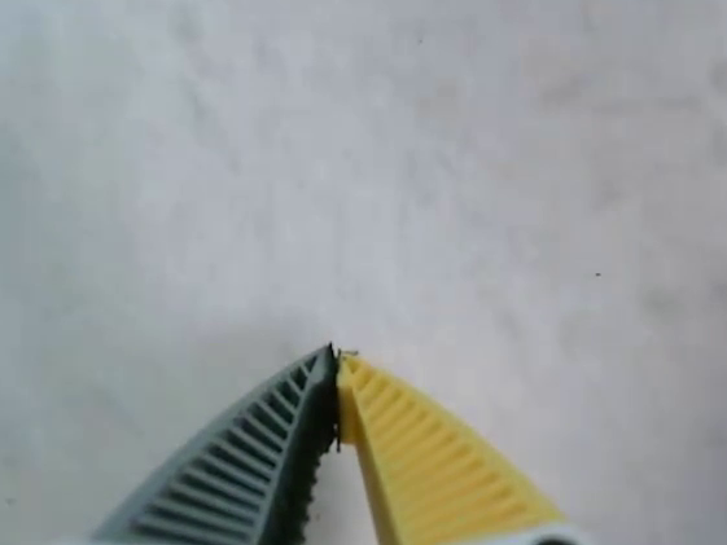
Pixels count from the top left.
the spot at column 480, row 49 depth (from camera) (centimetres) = 15
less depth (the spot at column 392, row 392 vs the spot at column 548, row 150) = spot at column 392, row 392
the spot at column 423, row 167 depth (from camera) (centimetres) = 15
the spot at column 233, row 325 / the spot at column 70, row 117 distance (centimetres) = 8
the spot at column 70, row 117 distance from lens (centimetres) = 16
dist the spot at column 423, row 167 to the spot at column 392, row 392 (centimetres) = 6
